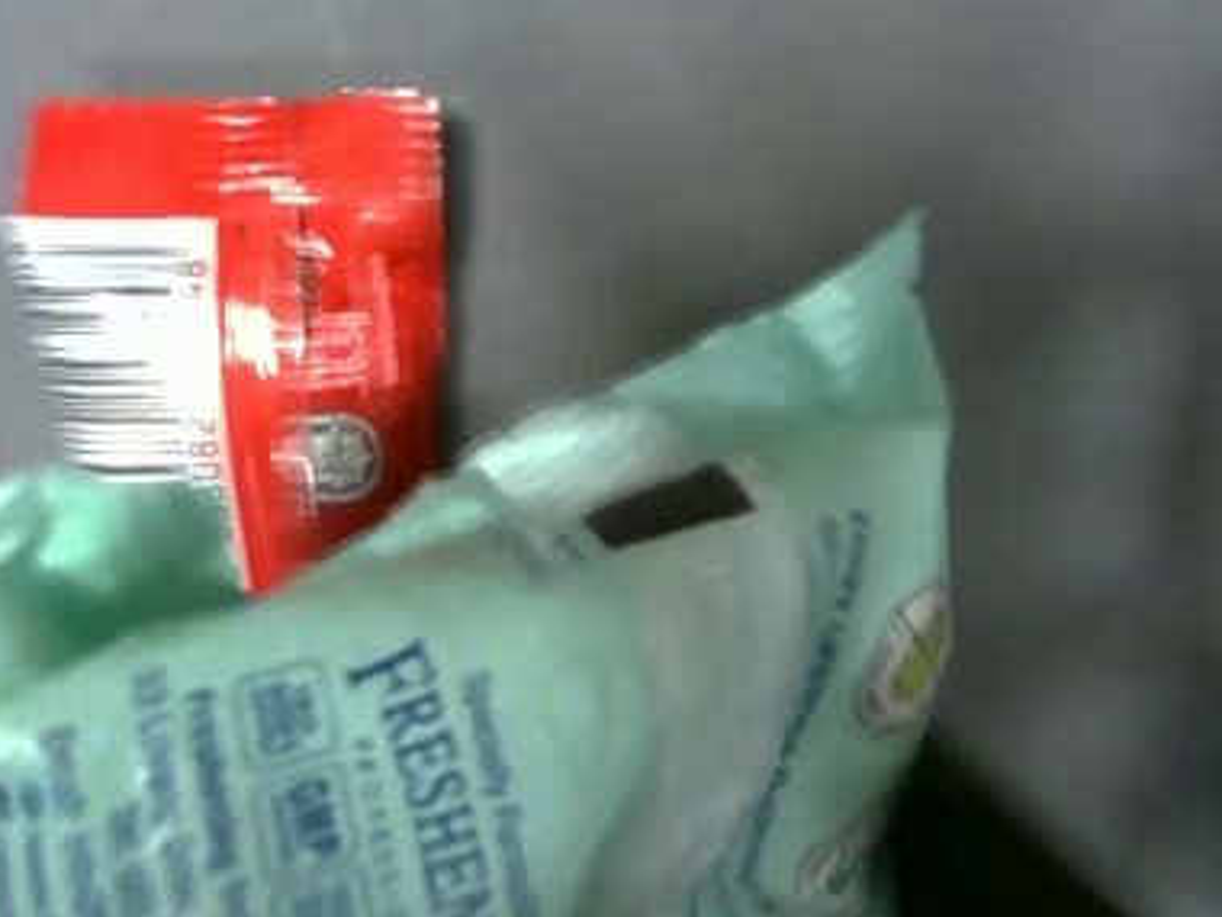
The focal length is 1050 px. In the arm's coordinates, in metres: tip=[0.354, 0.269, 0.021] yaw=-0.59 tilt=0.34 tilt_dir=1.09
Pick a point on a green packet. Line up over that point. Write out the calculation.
Green packet: pixel (532, 748)
Spot straight below the gripper: (587, 636)
Error right in the picture ≈ -0.001 m
Error up in the picture ≈ 0.017 m, after correcting for the viewing angle (in raw pixels, the point is below the landing spot)
Picture right, in the arm's axes = (cos(yaw), sin(yaw)) = (cos(-0.59), sin(-0.59)) = (0.831, -0.556)
Picture up, in the arm's axes = (-sin(yaw), cos(yaw)) = (0.556, 0.831)
Move = error right × picture right + error up × picture up = -0.001 × (0.831, -0.556) + 0.017 × (0.556, 0.831) = (0.009, 0.015) m
New position = tip + move = (0.354, 0.269) + (0.009, 0.015) = (0.363, 0.284) m
Length of the move = √(0.009² + 0.015²) = 0.017 m
Lined up before moving (within 0.02 m)? 0.017 < 0.02, so yes
